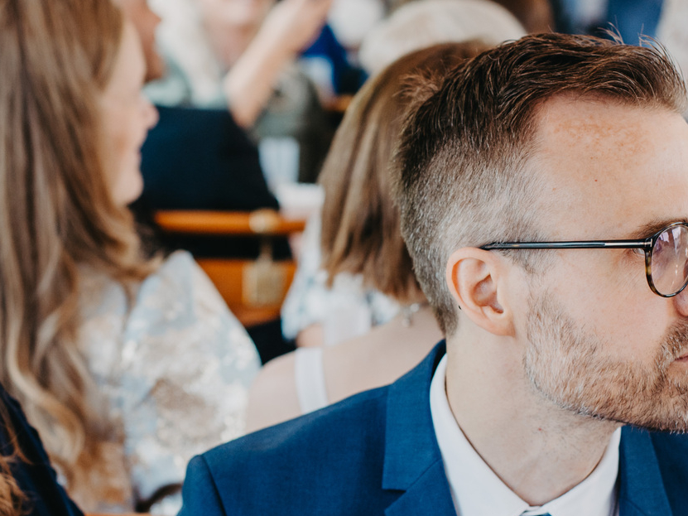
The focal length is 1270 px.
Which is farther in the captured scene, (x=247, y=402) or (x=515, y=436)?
(x=247, y=402)

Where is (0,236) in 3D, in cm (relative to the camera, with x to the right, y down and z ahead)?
(-57, -4, 212)

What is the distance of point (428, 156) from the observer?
143cm

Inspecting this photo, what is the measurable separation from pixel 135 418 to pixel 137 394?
1.8 inches

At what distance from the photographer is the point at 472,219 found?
135 centimetres

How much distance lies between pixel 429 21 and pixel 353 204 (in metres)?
1.25

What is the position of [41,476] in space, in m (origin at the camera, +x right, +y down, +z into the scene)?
(-0.38, 0.27, 1.58)

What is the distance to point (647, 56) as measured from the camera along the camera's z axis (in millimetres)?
1349

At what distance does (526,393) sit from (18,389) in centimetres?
105

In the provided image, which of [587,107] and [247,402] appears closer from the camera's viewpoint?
[587,107]

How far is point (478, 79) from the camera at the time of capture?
136 centimetres

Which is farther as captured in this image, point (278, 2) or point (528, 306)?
point (278, 2)

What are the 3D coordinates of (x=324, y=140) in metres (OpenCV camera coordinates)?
(-0.08, -0.44, 4.86)

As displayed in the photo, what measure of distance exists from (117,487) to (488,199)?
1.08 meters

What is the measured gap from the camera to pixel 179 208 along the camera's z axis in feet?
12.5

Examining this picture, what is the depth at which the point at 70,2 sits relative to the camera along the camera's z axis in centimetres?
220

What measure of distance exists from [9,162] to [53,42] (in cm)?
22

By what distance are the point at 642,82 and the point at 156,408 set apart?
3.77 feet

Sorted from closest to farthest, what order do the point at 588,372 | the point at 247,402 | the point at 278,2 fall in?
1. the point at 588,372
2. the point at 247,402
3. the point at 278,2

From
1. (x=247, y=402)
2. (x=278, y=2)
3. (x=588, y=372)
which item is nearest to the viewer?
(x=588, y=372)

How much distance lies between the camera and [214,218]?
12.0 ft

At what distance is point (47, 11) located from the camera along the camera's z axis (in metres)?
2.17

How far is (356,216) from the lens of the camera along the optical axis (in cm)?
215
